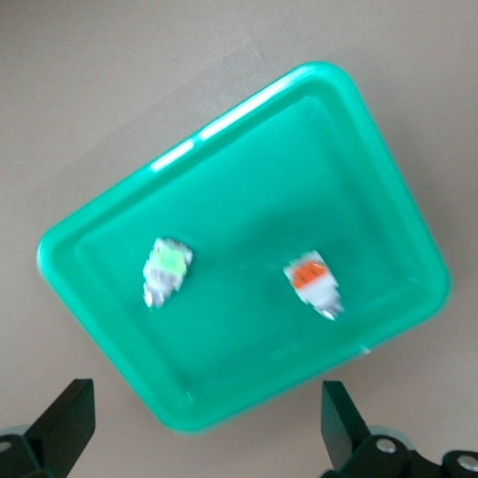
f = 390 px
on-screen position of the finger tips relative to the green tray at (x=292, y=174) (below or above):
Below
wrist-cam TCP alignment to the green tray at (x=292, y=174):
Right: 0.065m and up: 0.109m
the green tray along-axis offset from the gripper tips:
0.209m
